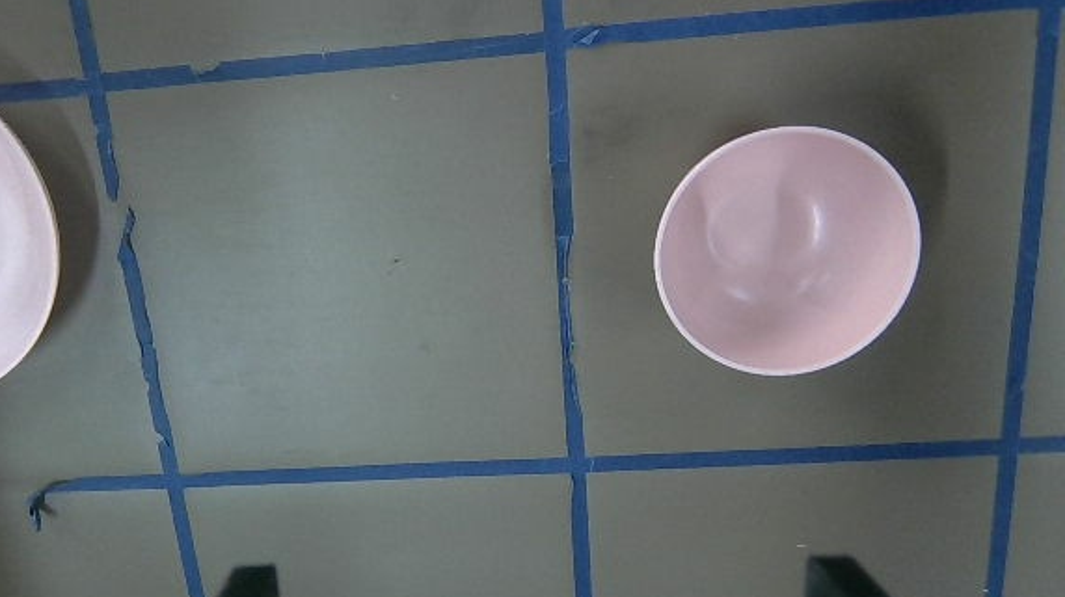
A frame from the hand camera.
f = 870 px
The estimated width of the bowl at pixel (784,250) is 12 cm.
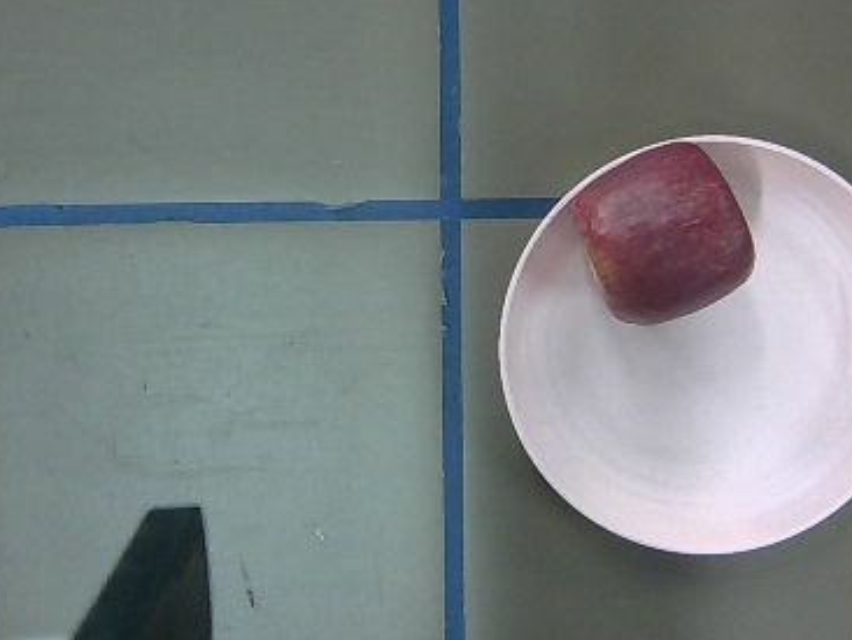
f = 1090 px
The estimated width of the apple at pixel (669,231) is 7 cm.
